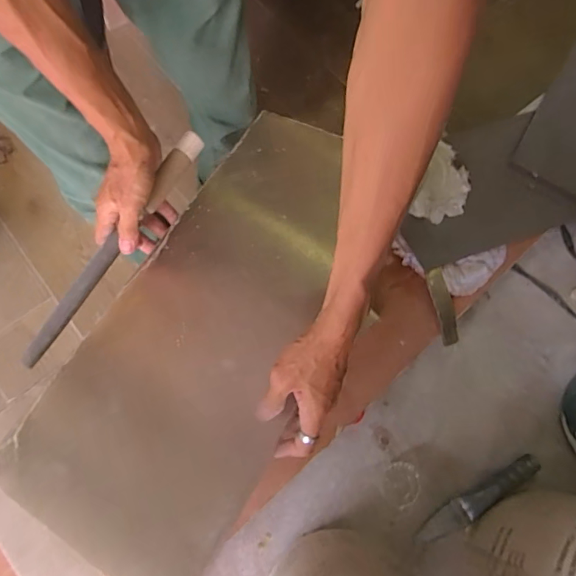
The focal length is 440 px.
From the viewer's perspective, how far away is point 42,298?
1.056 meters

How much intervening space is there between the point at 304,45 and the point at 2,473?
50.26 inches

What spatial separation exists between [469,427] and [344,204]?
48.4 centimetres

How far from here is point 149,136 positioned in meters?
0.454

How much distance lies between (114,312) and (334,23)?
47.23 inches

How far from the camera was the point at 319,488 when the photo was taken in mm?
629

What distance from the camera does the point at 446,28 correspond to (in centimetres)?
25.6

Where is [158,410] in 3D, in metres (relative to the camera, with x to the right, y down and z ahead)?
(-0.133, 0.126, 0.453)

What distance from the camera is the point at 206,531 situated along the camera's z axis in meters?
0.398

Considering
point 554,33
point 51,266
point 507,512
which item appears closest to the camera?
point 507,512

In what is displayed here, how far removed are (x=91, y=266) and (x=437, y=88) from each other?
0.394 metres

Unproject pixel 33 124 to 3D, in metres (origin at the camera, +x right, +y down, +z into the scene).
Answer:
(-0.306, -0.196, 0.529)

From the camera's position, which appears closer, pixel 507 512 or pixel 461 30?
pixel 461 30

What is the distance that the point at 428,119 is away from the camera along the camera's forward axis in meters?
0.284

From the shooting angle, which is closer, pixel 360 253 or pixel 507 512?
pixel 360 253

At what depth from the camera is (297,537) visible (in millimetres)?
605

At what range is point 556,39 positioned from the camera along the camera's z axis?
5.123 feet

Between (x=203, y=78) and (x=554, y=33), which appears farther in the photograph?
(x=554, y=33)

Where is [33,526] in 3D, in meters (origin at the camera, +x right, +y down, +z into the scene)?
(-0.305, 0.285, 0.527)

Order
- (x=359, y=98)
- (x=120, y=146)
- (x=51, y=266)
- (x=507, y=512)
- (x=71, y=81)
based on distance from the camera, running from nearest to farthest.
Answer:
(x=359, y=98) → (x=71, y=81) → (x=120, y=146) → (x=507, y=512) → (x=51, y=266)

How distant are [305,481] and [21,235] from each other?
3.096 feet

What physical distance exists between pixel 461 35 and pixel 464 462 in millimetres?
578

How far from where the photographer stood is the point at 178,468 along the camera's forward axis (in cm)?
42.6
